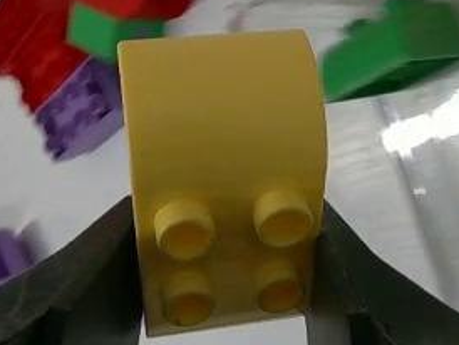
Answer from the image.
Q: A gripper sweeps horizontally across the image from the right edge to the left edge. Which does it pass first, the yellow lego located at <223, 109> or the purple lego located at <81, 116>? Answer in JSON.
A: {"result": "the yellow lego"}
Q: After rotating the image a quarter turn to the left, would the green lego located at <96, 32> sit below or above the yellow lego located at <223, 109>? Answer in JSON.
A: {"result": "below"}
Q: In the OpenGL convention, where the camera looks down the negative z axis, which object has the more negative z value, the yellow lego located at <223, 109> or the green lego located at <96, 32>? Answer in JSON.
A: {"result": "the green lego"}
Q: Does reaching the green lego located at <96, 32> with the camera take a longer move than reaching the yellow lego located at <223, 109>? Answer in JSON.
A: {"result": "yes"}
